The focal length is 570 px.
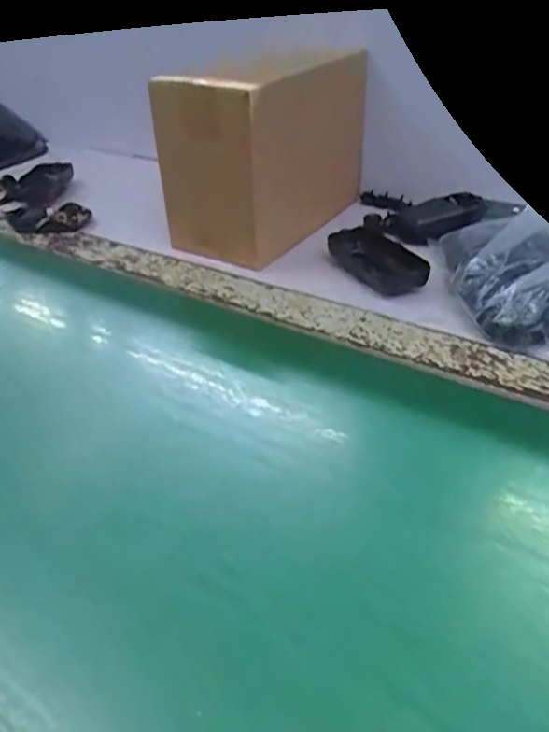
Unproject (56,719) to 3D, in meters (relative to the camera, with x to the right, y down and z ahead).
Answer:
(-0.297, 0.481, 0.782)

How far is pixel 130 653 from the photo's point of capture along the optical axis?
79.1 cm

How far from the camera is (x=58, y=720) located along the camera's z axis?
0.78 meters

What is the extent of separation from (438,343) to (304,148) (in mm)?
251

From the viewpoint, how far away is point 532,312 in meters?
0.42

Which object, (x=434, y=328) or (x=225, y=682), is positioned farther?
(x=225, y=682)

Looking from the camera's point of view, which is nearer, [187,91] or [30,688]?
[187,91]

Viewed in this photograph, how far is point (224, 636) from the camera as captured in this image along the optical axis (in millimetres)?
808

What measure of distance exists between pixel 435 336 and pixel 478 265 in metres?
0.07

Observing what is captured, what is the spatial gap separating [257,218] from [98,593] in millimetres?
549

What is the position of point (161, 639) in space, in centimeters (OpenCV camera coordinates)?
(-15.7, 37.8, 79.4)

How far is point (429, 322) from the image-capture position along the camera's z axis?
1.560 feet

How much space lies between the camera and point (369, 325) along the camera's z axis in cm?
47.4

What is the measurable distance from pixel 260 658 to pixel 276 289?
0.56 metres

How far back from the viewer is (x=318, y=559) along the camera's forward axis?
2.419ft

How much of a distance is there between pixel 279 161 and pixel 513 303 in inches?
9.91

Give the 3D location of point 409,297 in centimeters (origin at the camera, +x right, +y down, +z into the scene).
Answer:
(12.2, -6.2, 51.7)

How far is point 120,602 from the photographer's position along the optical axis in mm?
783

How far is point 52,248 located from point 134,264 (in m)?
0.13

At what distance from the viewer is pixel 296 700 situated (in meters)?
0.80

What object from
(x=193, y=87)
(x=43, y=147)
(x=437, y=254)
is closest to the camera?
(x=193, y=87)

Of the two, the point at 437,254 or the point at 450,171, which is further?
the point at 450,171

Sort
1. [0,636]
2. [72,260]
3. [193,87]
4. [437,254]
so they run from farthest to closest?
[0,636] > [72,260] > [437,254] > [193,87]
